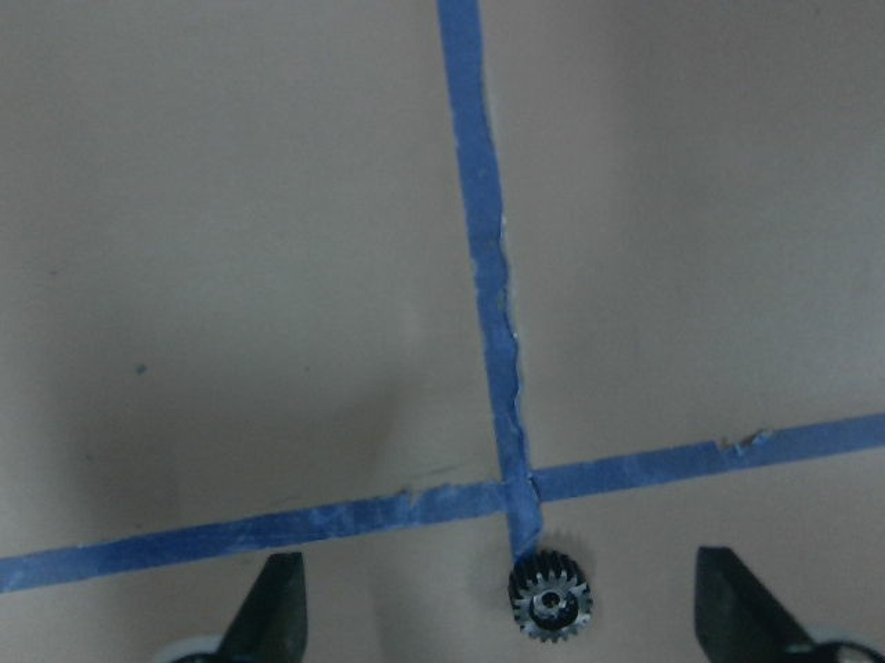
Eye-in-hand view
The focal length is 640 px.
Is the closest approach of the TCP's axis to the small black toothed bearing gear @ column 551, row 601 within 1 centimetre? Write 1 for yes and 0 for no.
0
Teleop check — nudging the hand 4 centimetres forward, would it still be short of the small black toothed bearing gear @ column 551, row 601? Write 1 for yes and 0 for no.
0
